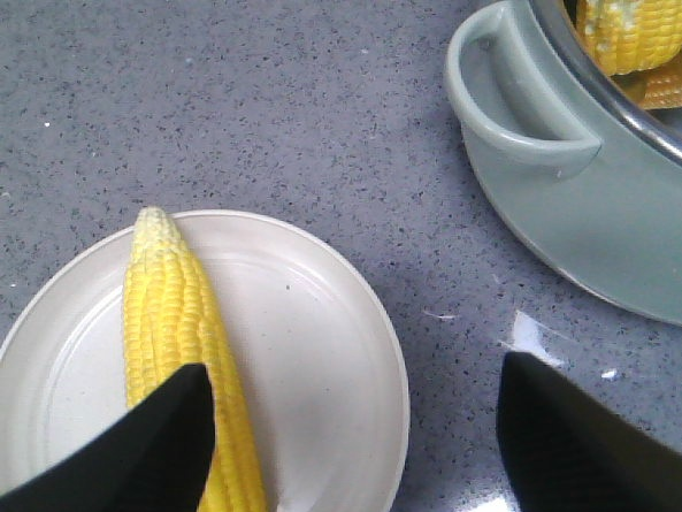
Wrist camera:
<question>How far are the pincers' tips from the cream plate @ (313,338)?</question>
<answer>6.7 in</answer>
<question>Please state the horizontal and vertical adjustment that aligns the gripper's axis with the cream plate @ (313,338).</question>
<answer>0.8 in to the left / 2.9 in down</answer>
